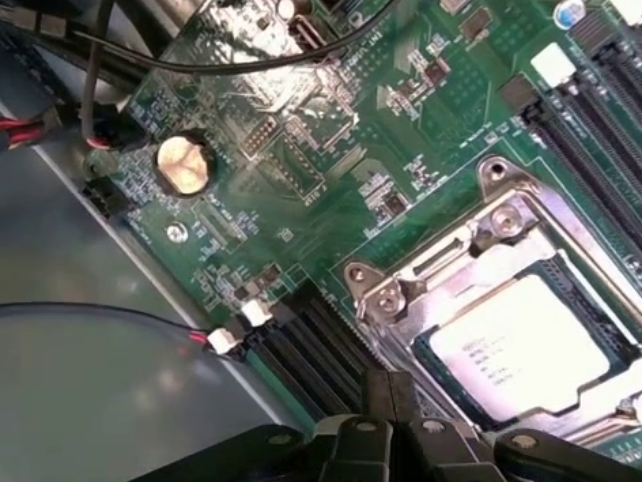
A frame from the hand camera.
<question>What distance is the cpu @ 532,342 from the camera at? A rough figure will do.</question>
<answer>16 cm.</answer>
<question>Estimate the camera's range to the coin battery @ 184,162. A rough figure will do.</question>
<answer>18 cm.</answer>
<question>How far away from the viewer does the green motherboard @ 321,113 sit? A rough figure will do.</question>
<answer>17 cm.</answer>
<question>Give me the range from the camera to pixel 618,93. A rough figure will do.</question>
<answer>13 cm.</answer>
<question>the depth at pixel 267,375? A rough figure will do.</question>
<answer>21 cm.</answer>
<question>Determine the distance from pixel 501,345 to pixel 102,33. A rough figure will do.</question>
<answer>15 cm.</answer>
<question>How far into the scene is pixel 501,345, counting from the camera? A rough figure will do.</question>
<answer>16 cm.</answer>
